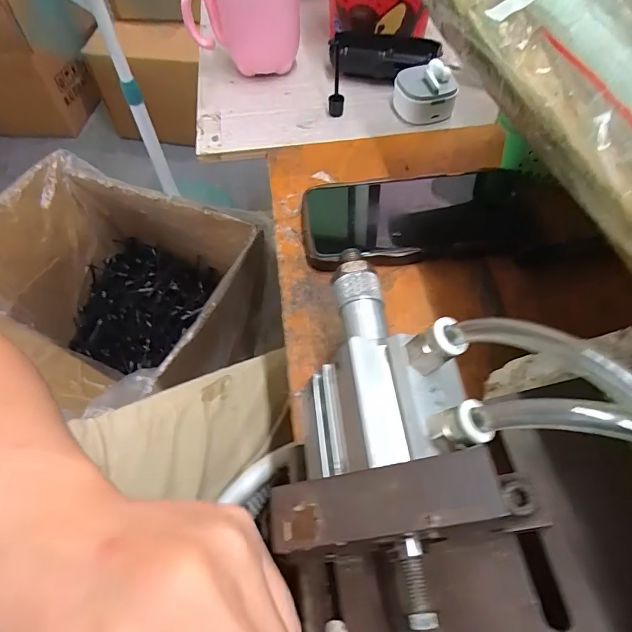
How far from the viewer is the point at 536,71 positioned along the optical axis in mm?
189

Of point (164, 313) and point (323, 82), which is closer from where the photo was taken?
point (323, 82)

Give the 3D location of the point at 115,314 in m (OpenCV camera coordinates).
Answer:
(-0.436, -0.003, 0.941)

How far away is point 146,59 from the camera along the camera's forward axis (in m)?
1.411

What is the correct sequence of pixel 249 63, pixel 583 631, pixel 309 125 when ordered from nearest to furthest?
pixel 583 631
pixel 309 125
pixel 249 63

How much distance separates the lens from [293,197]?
1.162 feet

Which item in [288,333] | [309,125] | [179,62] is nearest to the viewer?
[288,333]

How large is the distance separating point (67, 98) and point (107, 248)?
967mm

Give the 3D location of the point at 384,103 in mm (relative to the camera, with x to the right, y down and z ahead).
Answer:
(67, -206, 421)

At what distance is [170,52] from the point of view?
1.321 metres

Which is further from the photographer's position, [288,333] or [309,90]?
[309,90]

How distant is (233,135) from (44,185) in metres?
0.616

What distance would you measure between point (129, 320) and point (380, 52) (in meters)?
0.727

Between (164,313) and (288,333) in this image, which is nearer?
(288,333)

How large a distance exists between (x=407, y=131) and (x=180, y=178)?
125.4 centimetres

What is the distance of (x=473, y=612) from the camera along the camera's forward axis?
0.541ft

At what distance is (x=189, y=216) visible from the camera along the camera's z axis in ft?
2.509

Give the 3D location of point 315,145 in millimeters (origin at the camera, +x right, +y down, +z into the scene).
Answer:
(0, -155, 395)

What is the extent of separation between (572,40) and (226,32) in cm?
39.7

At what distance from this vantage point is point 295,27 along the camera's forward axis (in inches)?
17.50

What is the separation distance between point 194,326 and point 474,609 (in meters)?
0.501

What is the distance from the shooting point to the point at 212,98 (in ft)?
1.458

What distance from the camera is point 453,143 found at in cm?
38.2
